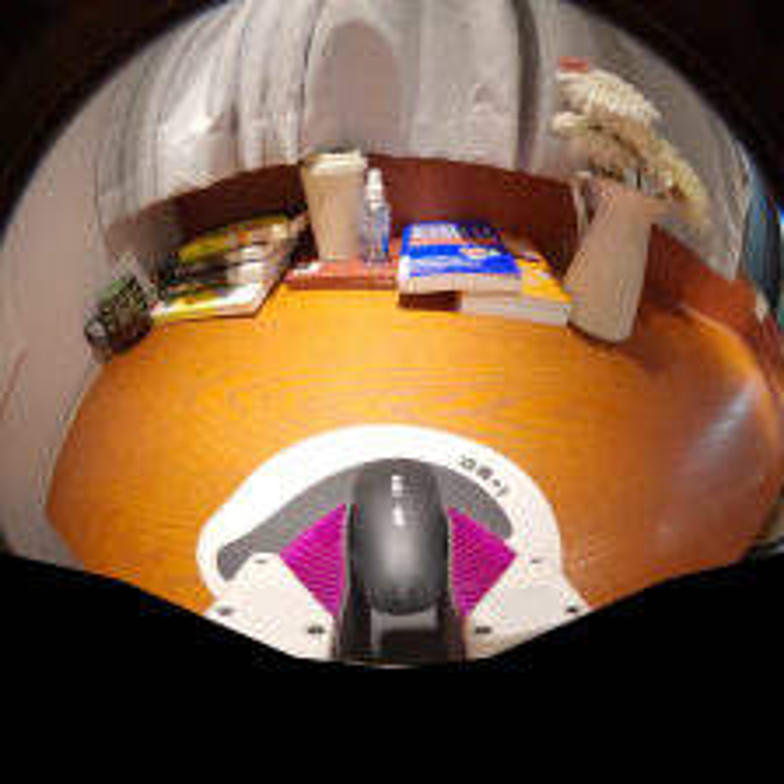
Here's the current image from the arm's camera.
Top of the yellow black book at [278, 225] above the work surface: 9.7 cm
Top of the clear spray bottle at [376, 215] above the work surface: 15.2 cm
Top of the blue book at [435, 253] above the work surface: 6.2 cm
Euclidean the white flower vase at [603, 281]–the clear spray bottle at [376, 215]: 29.9 cm
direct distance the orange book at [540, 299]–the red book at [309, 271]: 31.0 cm
